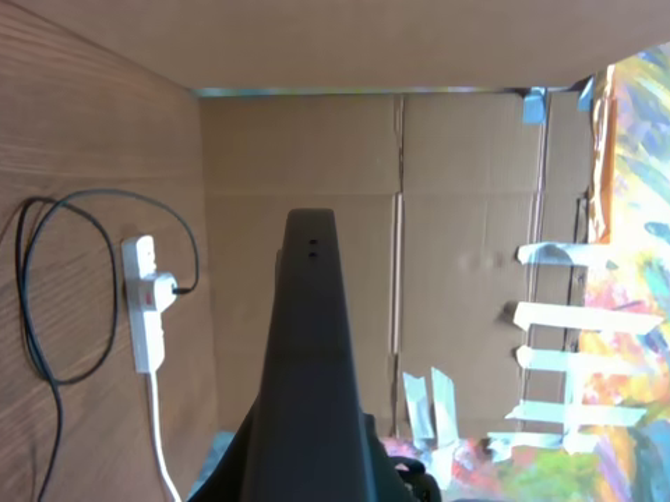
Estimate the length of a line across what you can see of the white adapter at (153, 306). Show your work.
Actual size ≈ 20.8 cm
Edge pixels: (145, 235), (160, 366)
Size in the image = √((160 − 145)² + (366 − 235)²) = 132 px
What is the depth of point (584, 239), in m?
0.99
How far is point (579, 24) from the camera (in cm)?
52.3
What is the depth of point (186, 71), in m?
0.76
